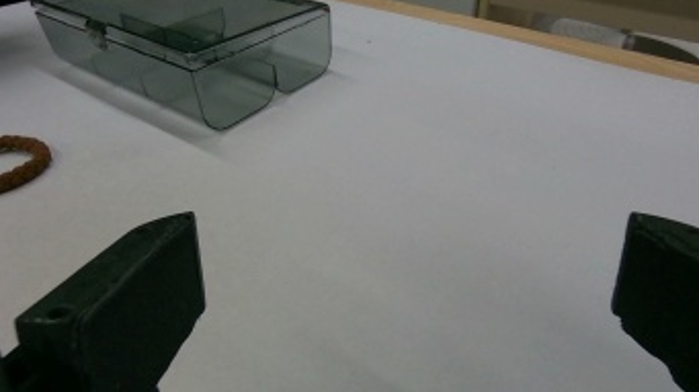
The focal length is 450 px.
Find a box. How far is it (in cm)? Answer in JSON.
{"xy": [199, 40], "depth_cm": 25.9}
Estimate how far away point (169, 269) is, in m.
0.08
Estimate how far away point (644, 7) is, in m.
1.17
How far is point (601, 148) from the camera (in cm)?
26.1
